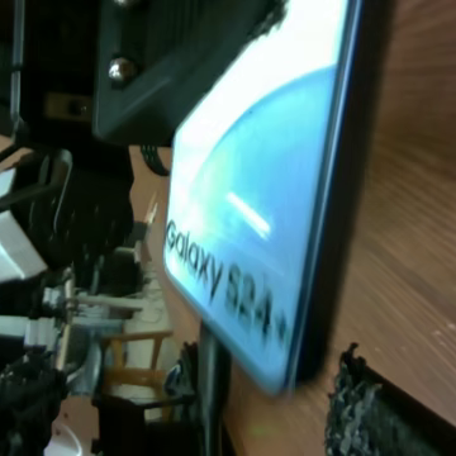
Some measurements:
### The phone at 274,133: how do the jaws need to move on all three axes to get there?
right: 14 millimeters / up: 55 millimeters / forward: 4 millimeters

